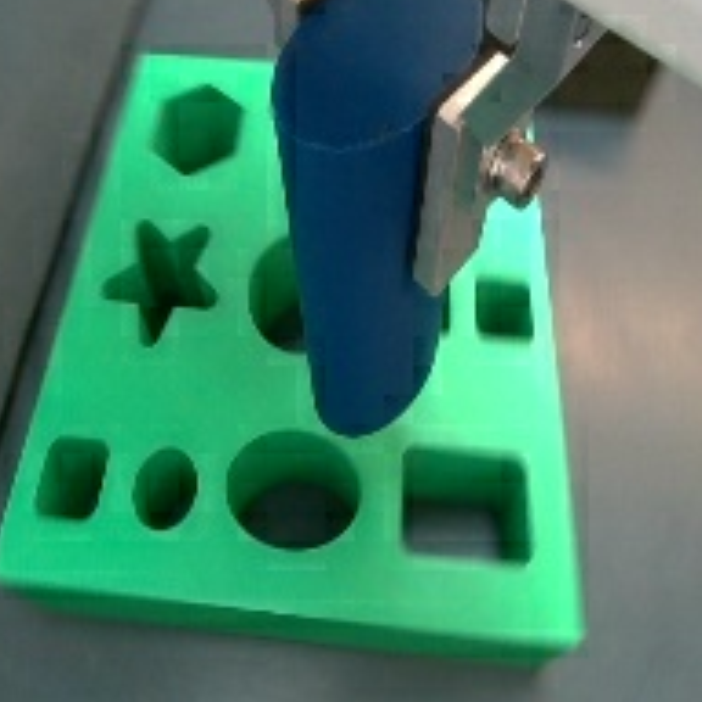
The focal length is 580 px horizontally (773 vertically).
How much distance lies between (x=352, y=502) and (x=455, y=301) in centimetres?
8.5

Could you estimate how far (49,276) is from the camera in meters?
0.330

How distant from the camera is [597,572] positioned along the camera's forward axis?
278 millimetres

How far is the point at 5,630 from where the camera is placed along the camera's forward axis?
26.1 cm

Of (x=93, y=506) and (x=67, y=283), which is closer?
(x=93, y=506)

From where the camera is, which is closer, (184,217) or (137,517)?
(137,517)

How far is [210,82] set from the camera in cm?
32.6

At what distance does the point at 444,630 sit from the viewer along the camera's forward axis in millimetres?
220

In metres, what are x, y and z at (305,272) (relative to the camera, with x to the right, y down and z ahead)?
(-0.012, -0.015, 0.147)

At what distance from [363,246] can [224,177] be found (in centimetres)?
18.9

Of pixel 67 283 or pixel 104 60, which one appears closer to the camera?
pixel 67 283

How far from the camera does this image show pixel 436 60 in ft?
0.396

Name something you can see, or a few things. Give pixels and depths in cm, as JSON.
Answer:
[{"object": "peg", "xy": [371, 188], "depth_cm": 11.9}, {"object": "block", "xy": [235, 393], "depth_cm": 25.4}]

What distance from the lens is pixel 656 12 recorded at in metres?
0.064

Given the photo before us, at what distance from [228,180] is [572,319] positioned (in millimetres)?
201

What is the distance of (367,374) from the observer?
168 mm

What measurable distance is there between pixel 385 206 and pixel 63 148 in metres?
0.301

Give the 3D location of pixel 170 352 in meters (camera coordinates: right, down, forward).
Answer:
(-0.082, 0.000, 0.260)
